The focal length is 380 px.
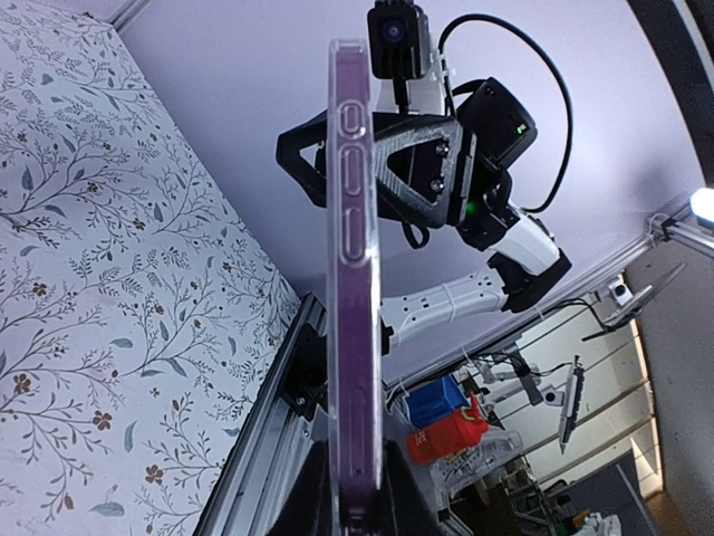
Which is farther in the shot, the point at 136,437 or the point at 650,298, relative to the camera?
the point at 650,298

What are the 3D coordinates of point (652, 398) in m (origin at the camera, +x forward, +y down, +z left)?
(3.951, 1.873, -4.153)

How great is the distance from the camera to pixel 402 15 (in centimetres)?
19.9

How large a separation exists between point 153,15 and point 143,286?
613 millimetres

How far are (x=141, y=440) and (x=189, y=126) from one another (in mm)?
595

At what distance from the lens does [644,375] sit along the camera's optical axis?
12.884 ft

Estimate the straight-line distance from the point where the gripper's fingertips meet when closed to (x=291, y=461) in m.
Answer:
0.387

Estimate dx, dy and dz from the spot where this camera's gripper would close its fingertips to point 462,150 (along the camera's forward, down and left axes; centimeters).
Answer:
(13.1, -12.2, -6.7)

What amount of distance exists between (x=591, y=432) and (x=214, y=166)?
5554 millimetres

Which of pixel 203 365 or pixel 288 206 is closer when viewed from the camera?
pixel 203 365

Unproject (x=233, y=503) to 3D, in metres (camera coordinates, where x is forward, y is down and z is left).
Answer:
(0.308, 0.233, 0.117)

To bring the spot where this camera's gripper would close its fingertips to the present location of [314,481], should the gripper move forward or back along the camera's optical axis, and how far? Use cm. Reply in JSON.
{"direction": "back", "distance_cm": 2.5}

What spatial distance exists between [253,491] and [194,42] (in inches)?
29.60

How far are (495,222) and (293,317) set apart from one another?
1.371 ft

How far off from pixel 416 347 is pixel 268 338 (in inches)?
14.58

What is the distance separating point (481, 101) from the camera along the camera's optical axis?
0.899 feet

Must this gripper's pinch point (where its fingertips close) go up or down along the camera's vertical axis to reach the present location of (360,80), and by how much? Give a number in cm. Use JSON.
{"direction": "up", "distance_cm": 9.5}

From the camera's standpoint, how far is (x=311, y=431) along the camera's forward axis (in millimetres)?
495

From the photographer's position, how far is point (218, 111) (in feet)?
2.151

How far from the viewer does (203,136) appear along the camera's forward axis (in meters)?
0.671

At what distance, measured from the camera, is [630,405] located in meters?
4.031

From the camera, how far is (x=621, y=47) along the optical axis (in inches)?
21.93

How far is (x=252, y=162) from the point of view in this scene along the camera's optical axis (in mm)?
683

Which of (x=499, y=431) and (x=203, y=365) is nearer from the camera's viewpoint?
(x=203, y=365)

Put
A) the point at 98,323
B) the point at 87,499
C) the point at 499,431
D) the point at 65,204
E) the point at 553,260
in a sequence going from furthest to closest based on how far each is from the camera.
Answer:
the point at 499,431 → the point at 553,260 → the point at 65,204 → the point at 98,323 → the point at 87,499

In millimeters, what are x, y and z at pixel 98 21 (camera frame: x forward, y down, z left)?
(519, -468, 494)

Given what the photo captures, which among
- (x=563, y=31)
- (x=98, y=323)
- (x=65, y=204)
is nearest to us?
(x=98, y=323)
